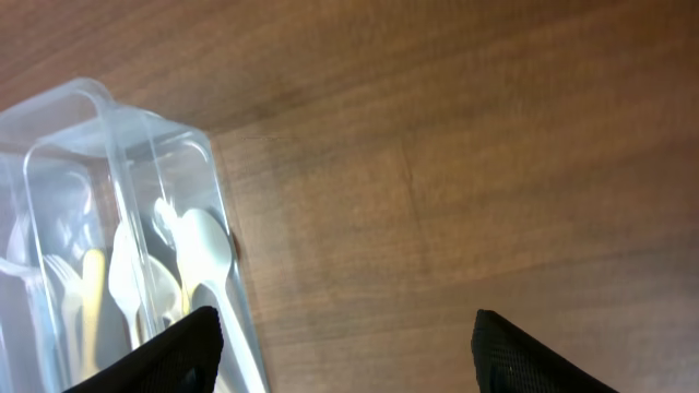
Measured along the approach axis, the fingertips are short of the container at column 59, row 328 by 184 mm.
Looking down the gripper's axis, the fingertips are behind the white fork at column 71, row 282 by 197 mm.
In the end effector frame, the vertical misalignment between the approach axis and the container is 188 mm down.
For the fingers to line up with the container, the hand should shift 281 mm left.
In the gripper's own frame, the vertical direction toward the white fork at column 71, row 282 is down.
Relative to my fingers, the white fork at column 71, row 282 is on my left.
